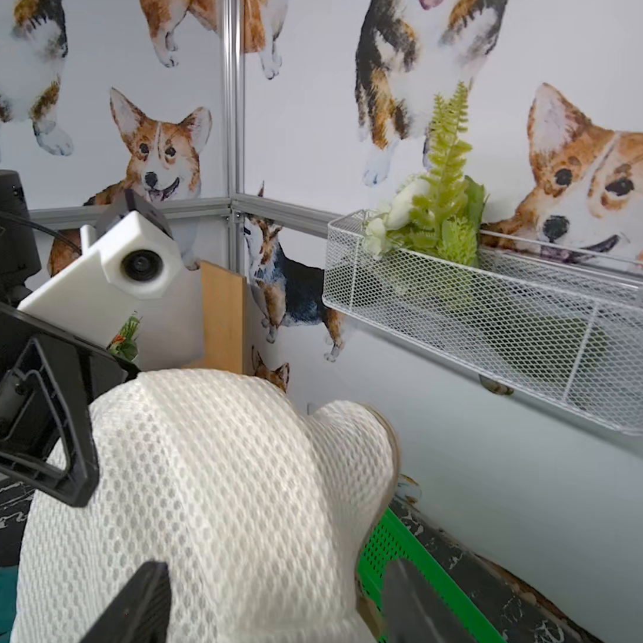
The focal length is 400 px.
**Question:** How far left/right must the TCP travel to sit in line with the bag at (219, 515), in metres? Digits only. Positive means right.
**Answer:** -0.022

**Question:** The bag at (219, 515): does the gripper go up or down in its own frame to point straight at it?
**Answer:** down

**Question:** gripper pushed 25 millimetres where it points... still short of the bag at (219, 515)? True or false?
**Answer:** True.

